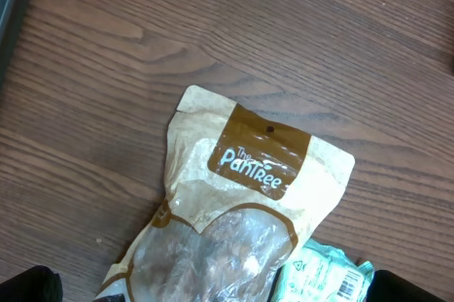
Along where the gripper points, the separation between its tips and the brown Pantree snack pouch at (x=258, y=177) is 0.154m.
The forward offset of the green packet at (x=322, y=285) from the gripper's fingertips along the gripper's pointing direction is 0.129m.
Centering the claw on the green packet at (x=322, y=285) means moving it 0.096m to the right and 0.132m down.
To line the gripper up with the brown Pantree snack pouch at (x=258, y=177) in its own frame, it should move 0.039m to the right and 0.041m down.
